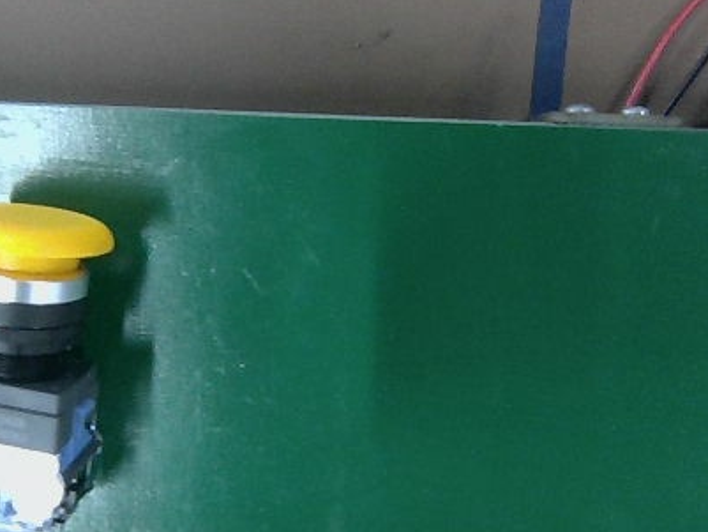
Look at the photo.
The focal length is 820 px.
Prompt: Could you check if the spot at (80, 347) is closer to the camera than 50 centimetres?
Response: Yes.

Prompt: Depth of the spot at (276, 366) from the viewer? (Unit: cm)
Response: 21.9

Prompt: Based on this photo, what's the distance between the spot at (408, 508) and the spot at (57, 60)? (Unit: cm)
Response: 18.6

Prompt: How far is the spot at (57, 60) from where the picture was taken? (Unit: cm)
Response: 27.7

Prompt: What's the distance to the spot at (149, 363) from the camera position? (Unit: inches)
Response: 8.6

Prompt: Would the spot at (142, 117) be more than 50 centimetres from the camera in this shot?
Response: No.

